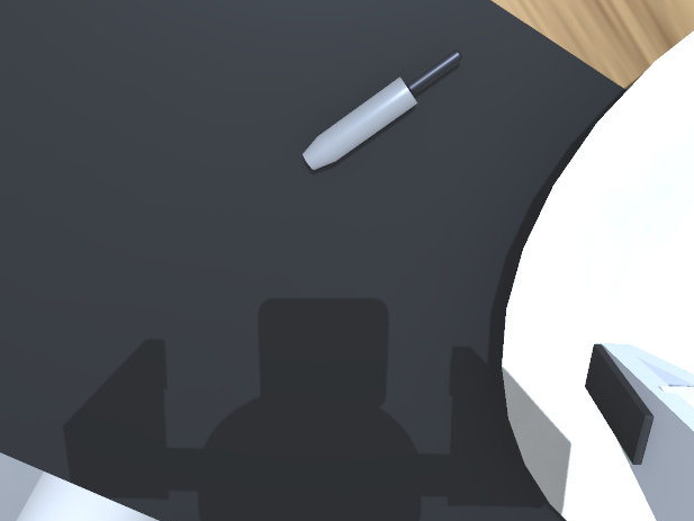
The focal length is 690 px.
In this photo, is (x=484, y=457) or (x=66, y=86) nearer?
(x=66, y=86)

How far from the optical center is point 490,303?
0.792 feet

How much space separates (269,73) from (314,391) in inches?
4.54

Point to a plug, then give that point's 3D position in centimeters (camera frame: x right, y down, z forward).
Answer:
(373, 115), at (0.8, -4.3, 20.5)

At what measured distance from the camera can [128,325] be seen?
9.49 inches

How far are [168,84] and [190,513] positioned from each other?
170 millimetres

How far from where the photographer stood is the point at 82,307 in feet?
0.780

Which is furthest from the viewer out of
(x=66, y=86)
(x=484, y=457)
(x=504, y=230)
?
(x=484, y=457)

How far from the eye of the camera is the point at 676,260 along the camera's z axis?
232mm

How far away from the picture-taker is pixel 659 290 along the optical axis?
0.777ft

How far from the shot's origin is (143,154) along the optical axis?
0.711 ft

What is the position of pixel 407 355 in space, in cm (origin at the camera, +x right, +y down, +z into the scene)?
(2.2, 3.4, 24.9)

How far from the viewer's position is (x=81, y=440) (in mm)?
260

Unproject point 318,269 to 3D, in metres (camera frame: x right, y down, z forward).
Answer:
(-0.010, 0.003, 0.234)

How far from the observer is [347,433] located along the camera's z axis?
262 millimetres

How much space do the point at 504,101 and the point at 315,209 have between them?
0.068 meters

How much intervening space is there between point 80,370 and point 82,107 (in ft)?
0.318
